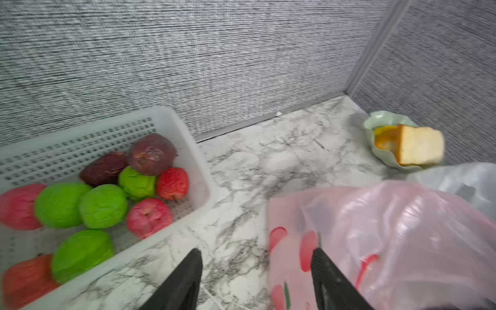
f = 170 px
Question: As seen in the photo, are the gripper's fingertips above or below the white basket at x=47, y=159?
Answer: In the photo, the gripper's fingertips are below the white basket at x=47, y=159.

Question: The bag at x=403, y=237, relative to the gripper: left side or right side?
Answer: Right, no doubt.

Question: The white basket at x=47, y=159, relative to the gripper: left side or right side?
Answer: Left, no doubt.

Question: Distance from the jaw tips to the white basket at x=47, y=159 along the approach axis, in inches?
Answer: About 8.6 in, forward only.

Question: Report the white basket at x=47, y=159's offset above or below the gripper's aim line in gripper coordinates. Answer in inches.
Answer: Shift 2.3 in down.

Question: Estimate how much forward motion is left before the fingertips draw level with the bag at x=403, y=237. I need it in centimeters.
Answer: Close to 9.0 cm.

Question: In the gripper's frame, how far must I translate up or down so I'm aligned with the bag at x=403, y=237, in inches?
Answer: Go 3.7 in down.

